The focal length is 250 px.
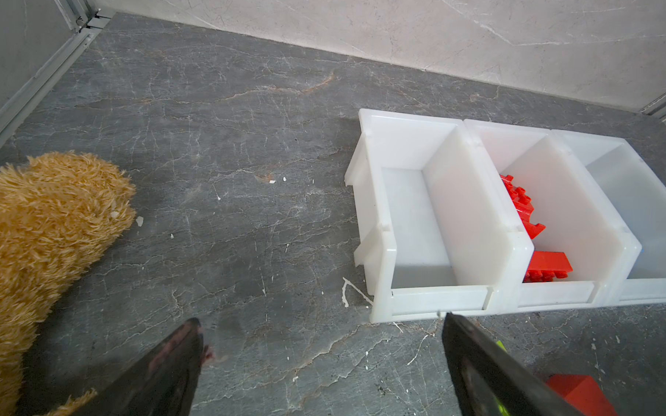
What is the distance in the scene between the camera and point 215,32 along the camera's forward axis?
38.4 centimetres

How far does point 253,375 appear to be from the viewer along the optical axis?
7.70 inches

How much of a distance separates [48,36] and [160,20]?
5.62 inches

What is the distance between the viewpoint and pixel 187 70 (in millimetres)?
332

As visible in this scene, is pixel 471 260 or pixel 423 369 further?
pixel 471 260

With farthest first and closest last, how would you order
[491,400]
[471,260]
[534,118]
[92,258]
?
[534,118]
[471,260]
[92,258]
[491,400]

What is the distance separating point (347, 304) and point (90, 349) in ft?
0.656

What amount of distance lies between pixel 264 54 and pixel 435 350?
0.431m

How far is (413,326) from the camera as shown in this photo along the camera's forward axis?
23.9cm

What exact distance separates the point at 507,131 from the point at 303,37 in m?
0.347

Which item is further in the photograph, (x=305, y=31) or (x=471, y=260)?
(x=305, y=31)

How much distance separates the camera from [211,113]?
30.5cm

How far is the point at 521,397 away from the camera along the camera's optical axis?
0.194ft

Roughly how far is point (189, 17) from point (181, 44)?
0.074 metres

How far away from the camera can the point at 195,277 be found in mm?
218

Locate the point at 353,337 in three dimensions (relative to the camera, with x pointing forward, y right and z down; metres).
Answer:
(0.223, 0.018, 0.106)

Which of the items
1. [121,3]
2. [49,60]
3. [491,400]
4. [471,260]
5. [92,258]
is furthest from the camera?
[121,3]

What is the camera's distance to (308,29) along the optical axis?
0.414 m

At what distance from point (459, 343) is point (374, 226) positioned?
0.120 metres

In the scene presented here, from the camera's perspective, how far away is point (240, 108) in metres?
0.319

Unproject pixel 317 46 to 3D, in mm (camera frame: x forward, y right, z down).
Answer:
(422, -28, -266)

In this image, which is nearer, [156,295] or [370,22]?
[156,295]

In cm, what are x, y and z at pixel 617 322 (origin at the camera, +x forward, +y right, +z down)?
(29.3, 32.1, 12.0)
